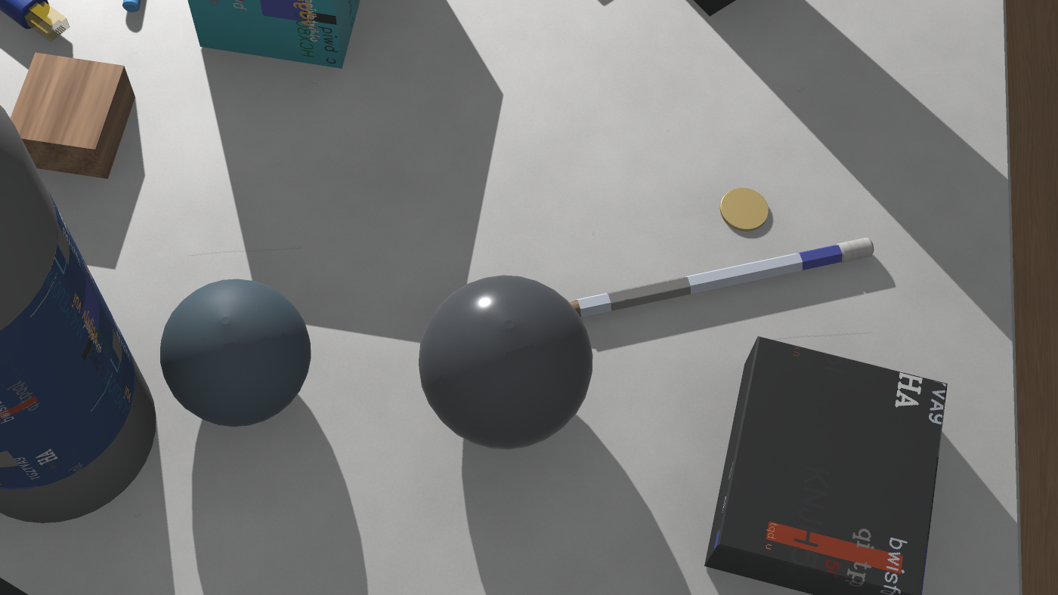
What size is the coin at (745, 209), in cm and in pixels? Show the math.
True size ≈ 2.1 cm
Opposite edges: (720, 209), (768, 209)
Size in pixels = 768 − 720 = 48 px
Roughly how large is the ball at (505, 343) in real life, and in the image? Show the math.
True size ≈ 6.4 cm
Opposite edges: (505, 275), (505, 448)
Size in pixels = 448 − 275 = 173 px
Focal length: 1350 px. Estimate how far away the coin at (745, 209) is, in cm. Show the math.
Distance from the camera = focal length × true size ÷ size in pixels = 1350 × 2.1 ÷ 48 = 59.1 cm
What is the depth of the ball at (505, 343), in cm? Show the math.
Distance from the camera = focal length × true size ÷ size in pixels = 1350 × 6.4 ÷ 173 = 49.9 cm
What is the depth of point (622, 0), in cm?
64.2
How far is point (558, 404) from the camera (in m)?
0.495
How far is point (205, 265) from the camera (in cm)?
56.7
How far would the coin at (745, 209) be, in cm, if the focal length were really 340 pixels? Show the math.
Distance from the camera = focal length × true size ÷ size in pixels = 340 × 2.1 ÷ 48 = 14.9 cm
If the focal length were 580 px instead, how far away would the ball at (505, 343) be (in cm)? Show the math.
Distance from the camera = focal length × true size ÷ size in pixels = 580 × 6.4 ÷ 173 = 21.5 cm
